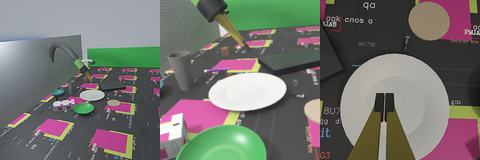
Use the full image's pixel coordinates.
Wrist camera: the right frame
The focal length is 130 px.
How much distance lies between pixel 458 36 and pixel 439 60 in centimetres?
7.6

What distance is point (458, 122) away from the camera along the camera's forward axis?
11.22 inches

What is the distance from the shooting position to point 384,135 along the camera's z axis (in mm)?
258

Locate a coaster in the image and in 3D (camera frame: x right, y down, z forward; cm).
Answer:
(429,21), at (6.7, -13.7, 31.0)

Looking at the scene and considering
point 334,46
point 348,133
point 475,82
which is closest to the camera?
point 348,133

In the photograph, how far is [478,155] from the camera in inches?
10.93

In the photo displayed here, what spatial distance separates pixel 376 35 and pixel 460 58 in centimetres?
19.8

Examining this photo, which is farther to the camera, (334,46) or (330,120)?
(334,46)

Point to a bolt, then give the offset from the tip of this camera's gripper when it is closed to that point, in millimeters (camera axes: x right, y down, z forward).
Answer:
(406, 39), offset (34, -110, 128)

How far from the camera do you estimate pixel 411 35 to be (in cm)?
30.3

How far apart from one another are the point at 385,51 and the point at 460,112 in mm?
208

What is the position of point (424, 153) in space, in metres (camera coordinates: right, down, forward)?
(0.046, 0.139, 0.251)

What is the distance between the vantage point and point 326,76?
0.242 m

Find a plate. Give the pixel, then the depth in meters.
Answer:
[410, 101], 0.275 meters

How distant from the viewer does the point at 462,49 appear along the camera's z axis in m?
0.313

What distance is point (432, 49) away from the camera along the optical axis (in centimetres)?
30.4

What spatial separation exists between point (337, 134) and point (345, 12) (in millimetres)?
269

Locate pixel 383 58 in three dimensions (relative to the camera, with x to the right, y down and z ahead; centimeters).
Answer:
(-3.5, -4.6, 27.1)

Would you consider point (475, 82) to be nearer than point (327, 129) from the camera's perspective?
No

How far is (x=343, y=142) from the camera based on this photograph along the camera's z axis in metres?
0.249
